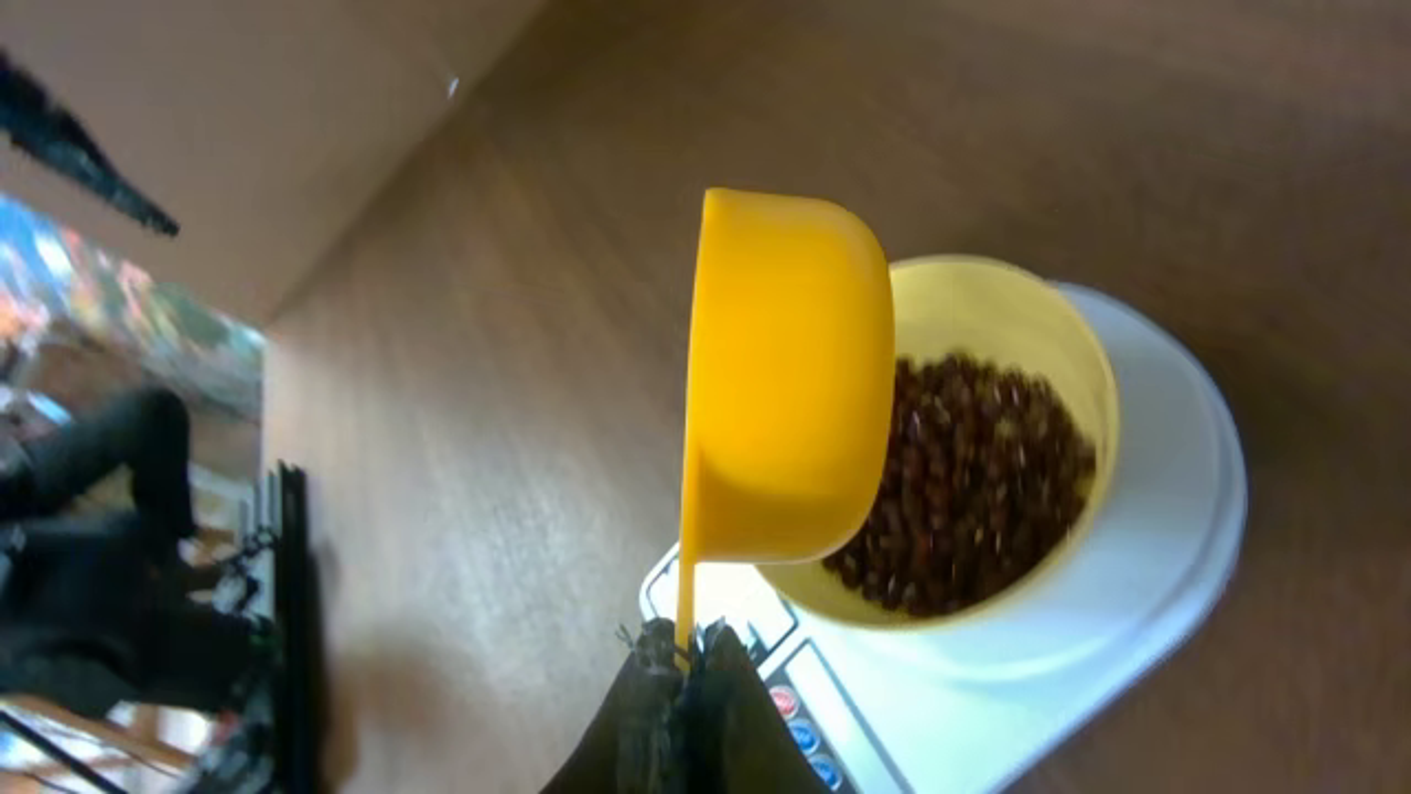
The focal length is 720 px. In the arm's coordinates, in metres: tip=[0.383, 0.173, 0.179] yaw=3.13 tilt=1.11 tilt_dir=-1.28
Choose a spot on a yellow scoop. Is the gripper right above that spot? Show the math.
Yellow scoop: pixel (790, 312)
Going straight down, the gripper lands at: (1008, 789)
Error right in the picture: about 0.023 m, after correcting for the viewing angle (in raw pixels, the point is left of the landing spot)
Error up in the picture: about 0.041 m
Picture right, in the arm's axes = (cos(yaw), sin(yaw)) = (cos(3.13), sin(3.13)) = (-1.000, 0.012)
Picture up, in the arm's axes = (-sin(yaw), cos(yaw)) = (-0.012, -1.000)
Move = error right * picture right + error up * picture up = 0.023 * (-1.000, 0.012) + 0.041 * (-0.012, -1.000) = (-0.023, -0.041) m
Target = tip + move = (0.383, 0.173) + (-0.023, -0.041) = (0.360, 0.132) m
Length of the move = sqrt((-0.023)^2 + (-0.041)^2) = 0.047 m
Lined up (within 0.02 m)? 0.047 >= 0.02, so no
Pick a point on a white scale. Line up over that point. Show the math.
White scale: pixel (922, 713)
Going straight down, the gripper lands at: (1008, 789)
Error right in the picture: about -0.017 m
Error up in the picture: about 0.020 m
Picture right, in the arm's axes = (cos(yaw), sin(yaw)) = (cos(3.13), sin(3.13)) = (-1.000, 0.012)
Picture up, in the arm's axes = (-sin(yaw), cos(yaw)) = (-0.012, -1.000)
Move = error right * picture right + error up * picture up = -0.017 * (-1.000, 0.012) + 0.020 * (-0.012, -1.000) = (0.017, -0.020) m
Target = tip + move = (0.383, 0.173) + (0.017, -0.020) = (0.400, 0.153) m
Length of the move = sqrt(0.017^2 + (-0.020)^2) = 0.026 m
Lined up to begin with (within 0.02 m)? 0.026 >= 0.02, so no
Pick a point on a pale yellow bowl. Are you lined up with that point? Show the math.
Pale yellow bowl: pixel (977, 307)
Going straight down, the gripper lands at: (1008, 789)
Error right in the picture: about 0.037 m, after correcting for the viewing angle (in raw pixels, the point is left of the landing spot)
Error up in the picture: about 0.129 m
Picture right, in the arm's axes = (cos(yaw), sin(yaw)) = (cos(3.13), sin(3.13)) = (-1.000, 0.012)
Picture up, in the arm's axes = (-sin(yaw), cos(yaw)) = (-0.012, -1.000)
Move = error right * picture right + error up * picture up = 0.037 * (-1.000, 0.012) + 0.129 * (-0.012, -1.000) = (-0.039, -0.129) m
Target = tip + move = (0.383, 0.173) + (-0.039, -0.129) = (0.344, 0.044) m
Length of the move = sqrt((-0.039)^2 + (-0.129)^2) = 0.135 m
Lined up (within 0.02 m)? 0.135 >= 0.02, so no
